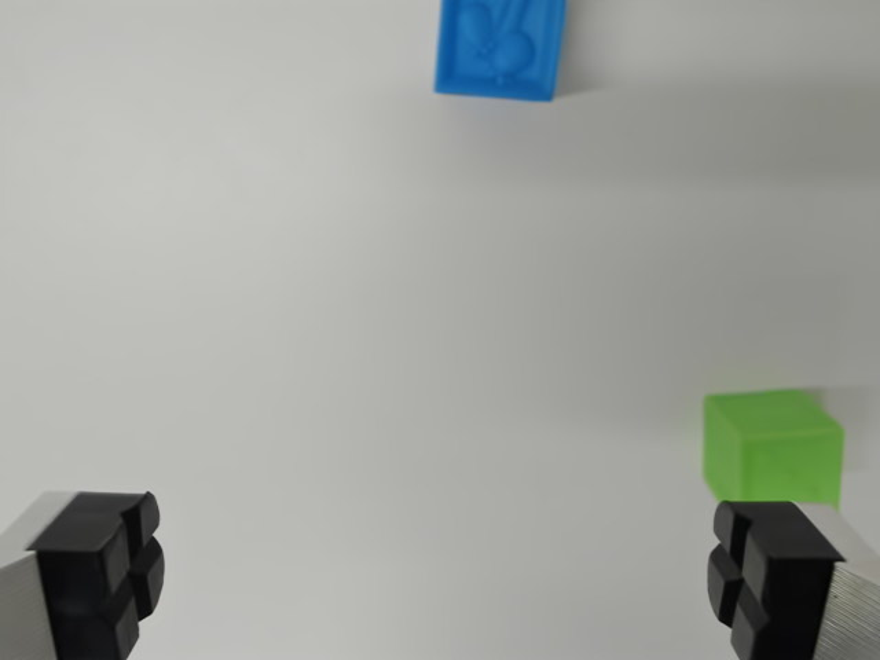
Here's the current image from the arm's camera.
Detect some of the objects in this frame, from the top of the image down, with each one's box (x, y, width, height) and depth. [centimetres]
1. blue rectangular block: [436, 0, 129, 100]; 30.8 cm
2. green cube: [704, 390, 140, 117]; 35.4 cm

